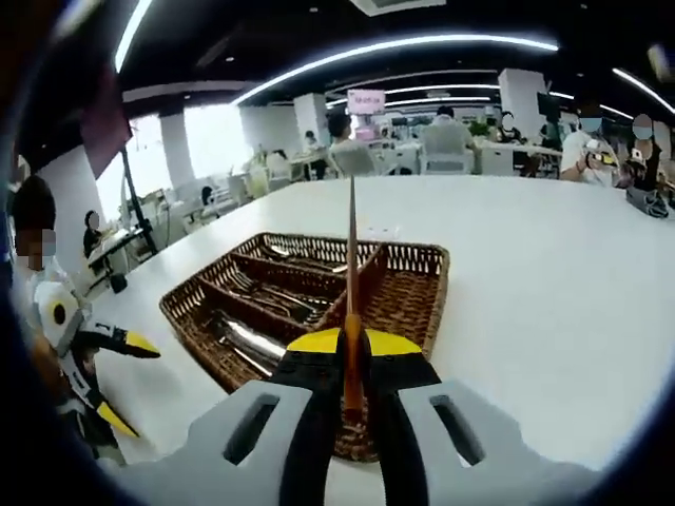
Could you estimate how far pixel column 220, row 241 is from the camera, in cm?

57.0 cm

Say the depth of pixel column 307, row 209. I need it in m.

0.713 m

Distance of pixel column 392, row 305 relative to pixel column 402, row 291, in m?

0.027 m

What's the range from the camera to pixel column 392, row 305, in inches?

10.1 in

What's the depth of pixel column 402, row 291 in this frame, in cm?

27.5 cm

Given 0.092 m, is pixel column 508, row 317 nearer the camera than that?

no

